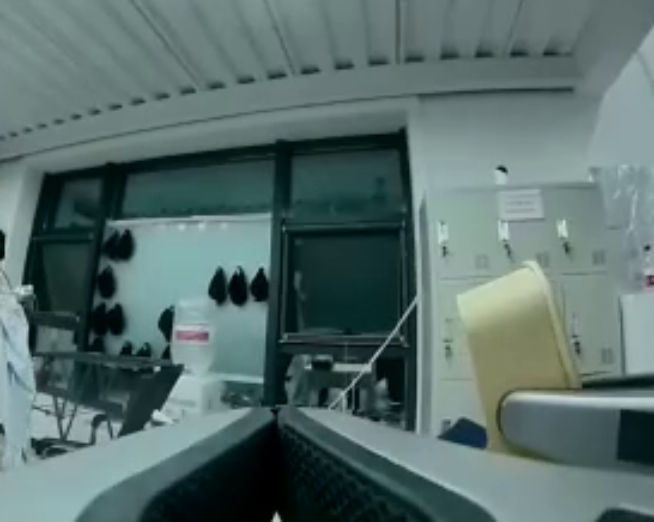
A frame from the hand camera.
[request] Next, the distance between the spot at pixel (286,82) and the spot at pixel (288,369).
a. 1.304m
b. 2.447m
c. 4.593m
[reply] b.
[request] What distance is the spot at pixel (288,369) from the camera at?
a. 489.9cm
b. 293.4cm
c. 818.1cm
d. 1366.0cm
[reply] b.
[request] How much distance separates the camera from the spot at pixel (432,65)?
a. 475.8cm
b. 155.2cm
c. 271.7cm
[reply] c.
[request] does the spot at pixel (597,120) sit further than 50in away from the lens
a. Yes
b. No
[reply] a.
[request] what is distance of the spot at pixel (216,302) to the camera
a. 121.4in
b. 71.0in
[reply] a.
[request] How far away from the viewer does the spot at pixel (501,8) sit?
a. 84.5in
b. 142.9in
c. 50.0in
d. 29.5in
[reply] a.
